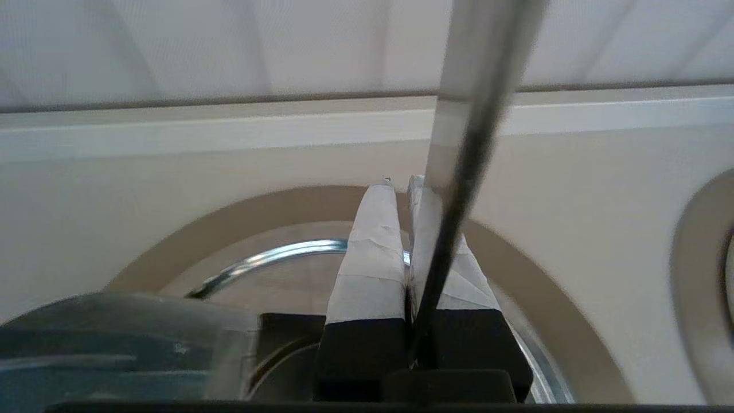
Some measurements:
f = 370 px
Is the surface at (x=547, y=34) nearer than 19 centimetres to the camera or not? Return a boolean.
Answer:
False
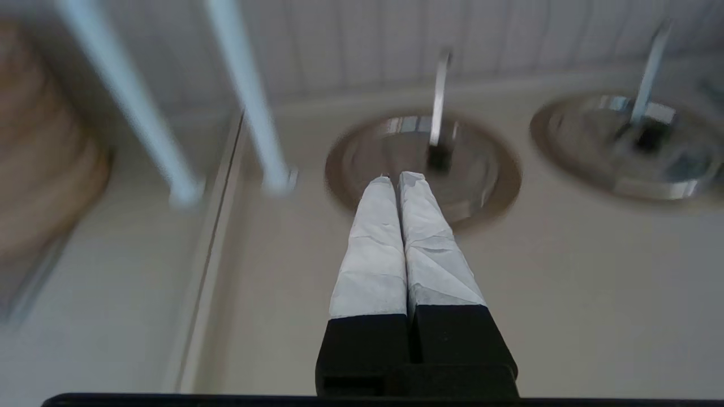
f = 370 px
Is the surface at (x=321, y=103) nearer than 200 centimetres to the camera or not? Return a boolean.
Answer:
True
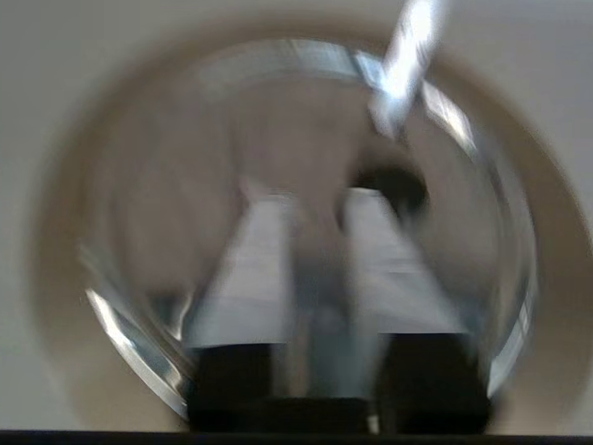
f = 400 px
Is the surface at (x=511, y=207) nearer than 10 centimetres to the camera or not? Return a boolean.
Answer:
False
